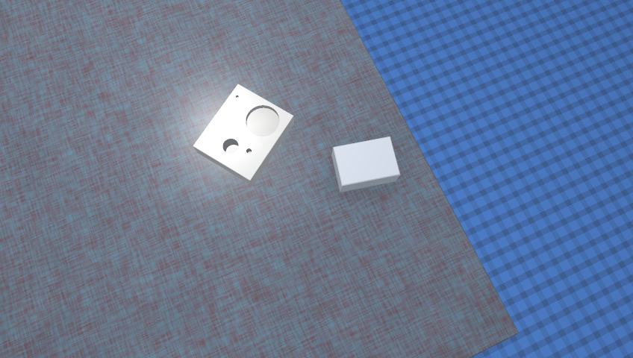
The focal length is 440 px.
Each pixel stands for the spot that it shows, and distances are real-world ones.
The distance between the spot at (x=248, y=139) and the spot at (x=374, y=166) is 172 mm.
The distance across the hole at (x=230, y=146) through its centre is 21 mm.
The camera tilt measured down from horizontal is 75°.
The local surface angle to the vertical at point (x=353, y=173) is 90°.
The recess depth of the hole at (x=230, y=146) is 25 mm.
